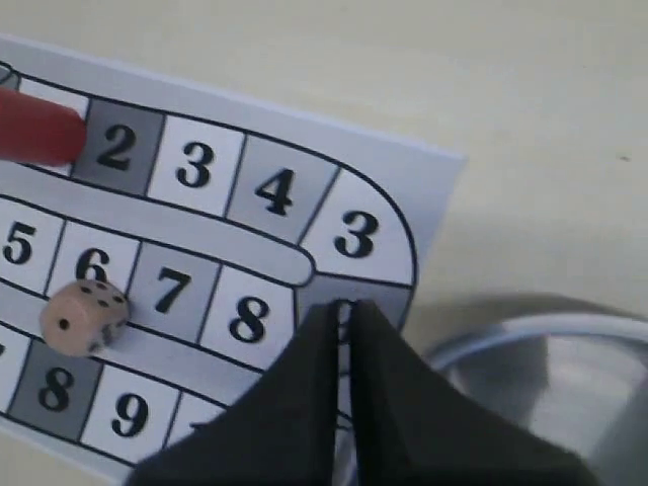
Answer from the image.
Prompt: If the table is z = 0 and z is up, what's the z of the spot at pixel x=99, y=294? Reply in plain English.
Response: Its height is 17 millimeters.

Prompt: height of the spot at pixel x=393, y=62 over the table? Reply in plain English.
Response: Its height is 0 millimeters.

